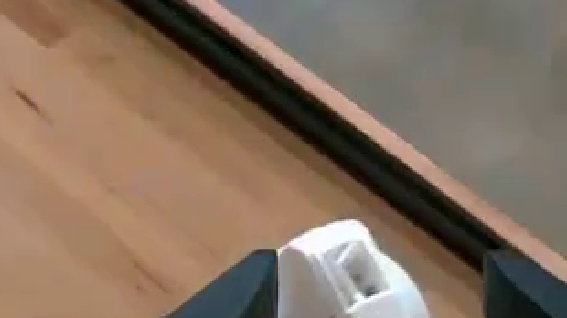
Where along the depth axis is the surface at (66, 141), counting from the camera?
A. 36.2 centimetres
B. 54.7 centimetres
A.
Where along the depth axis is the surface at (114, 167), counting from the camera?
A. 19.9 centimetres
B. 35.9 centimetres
B.
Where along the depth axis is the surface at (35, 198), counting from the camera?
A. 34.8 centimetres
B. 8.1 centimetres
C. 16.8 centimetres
A.
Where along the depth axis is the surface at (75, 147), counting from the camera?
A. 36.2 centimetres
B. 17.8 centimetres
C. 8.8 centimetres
A.
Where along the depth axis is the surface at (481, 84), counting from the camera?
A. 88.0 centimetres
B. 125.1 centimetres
B.
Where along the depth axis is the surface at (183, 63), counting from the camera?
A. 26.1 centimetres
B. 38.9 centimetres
B.
